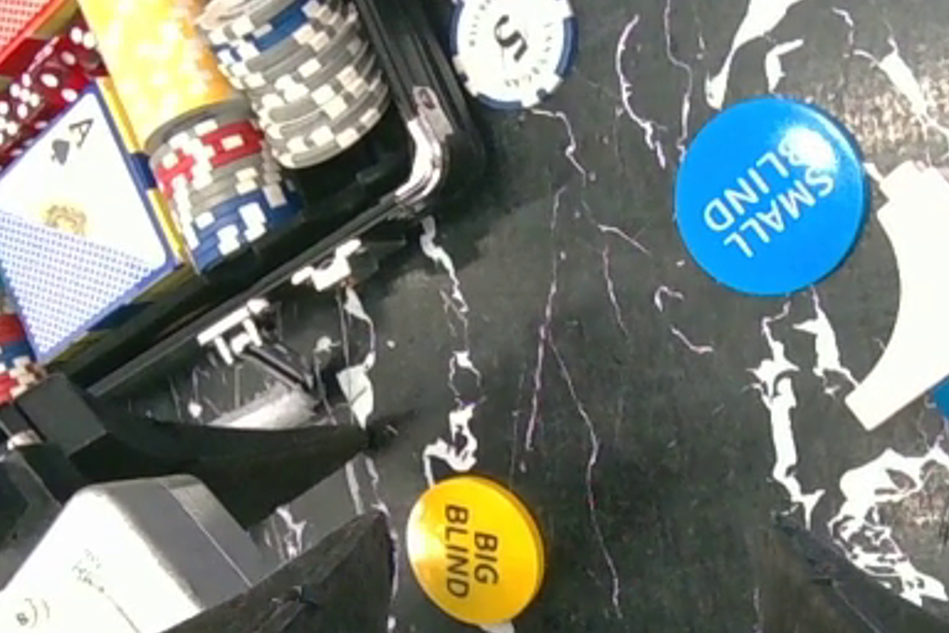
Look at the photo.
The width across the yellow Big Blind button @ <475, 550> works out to 5.0 cm.
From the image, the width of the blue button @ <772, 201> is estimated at 4.9 cm.
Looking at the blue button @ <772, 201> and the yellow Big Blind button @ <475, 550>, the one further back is the yellow Big Blind button.
